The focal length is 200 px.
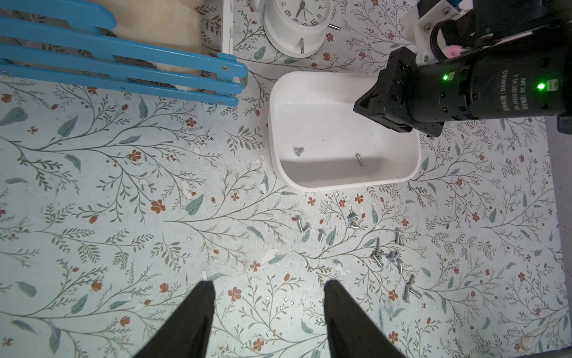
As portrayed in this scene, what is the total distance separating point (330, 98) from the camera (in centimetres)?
34.7

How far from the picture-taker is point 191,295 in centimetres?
8.4

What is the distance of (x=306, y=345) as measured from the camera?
309 mm

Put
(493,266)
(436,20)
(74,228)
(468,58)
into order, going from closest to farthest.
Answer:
(468,58)
(436,20)
(74,228)
(493,266)

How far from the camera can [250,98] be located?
0.337m

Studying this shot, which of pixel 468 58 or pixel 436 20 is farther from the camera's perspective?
pixel 436 20

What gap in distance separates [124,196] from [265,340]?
0.281 metres

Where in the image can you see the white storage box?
(309, 185)

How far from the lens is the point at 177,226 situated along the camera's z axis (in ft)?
0.949

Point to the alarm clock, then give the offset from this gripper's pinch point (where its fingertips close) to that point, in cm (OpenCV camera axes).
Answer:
[294,27], offset (3.2, -26.8, 21.6)

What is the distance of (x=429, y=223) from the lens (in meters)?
0.381

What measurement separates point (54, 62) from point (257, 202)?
289mm

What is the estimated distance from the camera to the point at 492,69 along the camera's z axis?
6.44 inches

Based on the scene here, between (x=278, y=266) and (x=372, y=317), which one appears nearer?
(x=372, y=317)

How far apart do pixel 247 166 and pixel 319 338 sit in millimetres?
278

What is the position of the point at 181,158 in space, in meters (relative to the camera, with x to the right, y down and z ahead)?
(-0.138, -0.027, 0.301)

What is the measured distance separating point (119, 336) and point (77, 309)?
0.061 m

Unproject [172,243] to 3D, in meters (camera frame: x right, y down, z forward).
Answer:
(-0.144, 0.088, 0.285)

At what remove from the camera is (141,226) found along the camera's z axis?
280 mm
